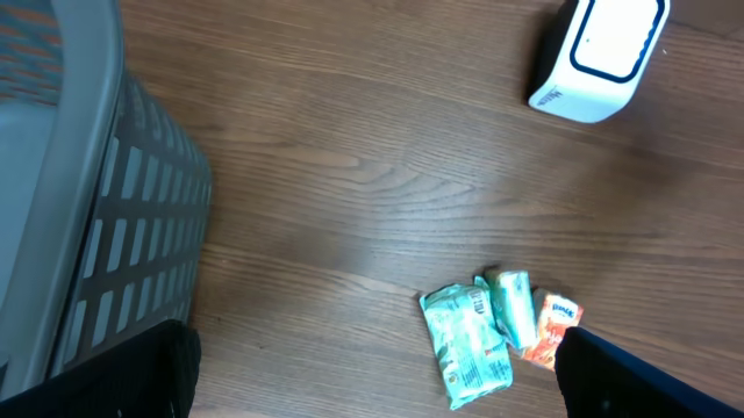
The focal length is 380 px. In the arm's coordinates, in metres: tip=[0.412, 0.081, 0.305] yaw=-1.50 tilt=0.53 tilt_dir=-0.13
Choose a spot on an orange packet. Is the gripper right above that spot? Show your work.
Orange packet: pixel (559, 312)
Going straight down, the gripper lands at: (338, 258)
Offset right in the image ≈ 0.231 m
Offset up in the image ≈ -0.054 m
Image right, in the arm's axes = (cos(yaw), sin(yaw)) = (cos(-1.50), sin(-1.50)) = (0.071, -0.997)
Image up, in the arm's axes = (-sin(yaw), cos(yaw)) = (0.997, 0.071)
Move = offset right × image right + offset up × image up = 0.231 × (0.071, -0.997) + (-0.054) × (0.997, 0.071) = (-0.037, -0.234) m
Target = tip + move = (0.412, 0.081) + (-0.037, -0.234) = (0.375, -0.153) m
Distance to move = √((-0.037)² + (-0.234)²) = 0.237 m
Lined up (within 0.02 m)? 0.237 ≥ 0.02, so no
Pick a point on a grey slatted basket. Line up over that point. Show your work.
Grey slatted basket: pixel (122, 160)
Going straight down, the gripper lands at: (338, 258)
Offset right in the image ≈ -0.106 m
Offset up in the image ≈ 0.060 m
Image right, in the arm's axes = (cos(yaw), sin(yaw)) = (cos(-1.50), sin(-1.50)) = (0.071, -0.997)
Image up, in the arm's axes = (-sin(yaw), cos(yaw)) = (0.997, 0.071)
Move = offset right × image right + offset up × image up = -0.106 × (0.071, -0.997) + 0.060 × (0.997, 0.071) = (0.052, 0.110) m
Target = tip + move = (0.412, 0.081) + (0.052, 0.110) = (0.464, 0.191) m
Distance to move = √(0.052² + 0.110²) = 0.122 m
Lined up before moving (within 0.02 m)? 0.122 ≥ 0.02, so no
